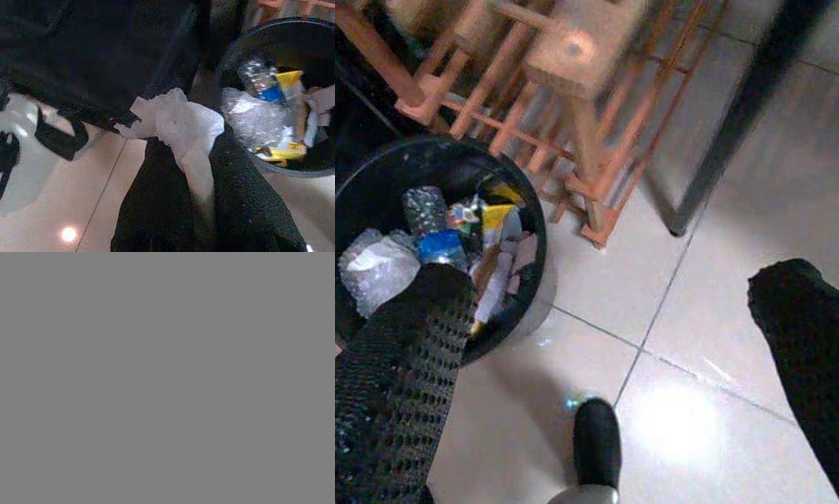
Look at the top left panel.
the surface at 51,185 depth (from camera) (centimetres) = 68
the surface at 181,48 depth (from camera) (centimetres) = 46
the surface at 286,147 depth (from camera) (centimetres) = 51
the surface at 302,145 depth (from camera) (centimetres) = 51
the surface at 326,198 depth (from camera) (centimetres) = 59
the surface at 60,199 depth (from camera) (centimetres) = 67
